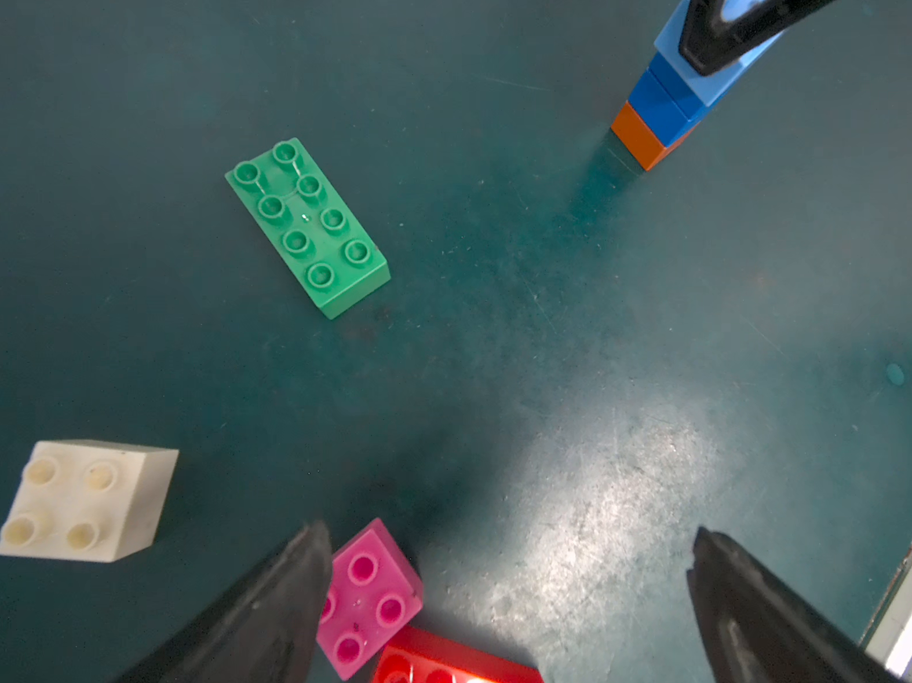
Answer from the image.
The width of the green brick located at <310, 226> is 31mm.
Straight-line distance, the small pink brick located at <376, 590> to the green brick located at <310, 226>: 128mm.
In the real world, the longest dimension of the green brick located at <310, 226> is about 67mm.
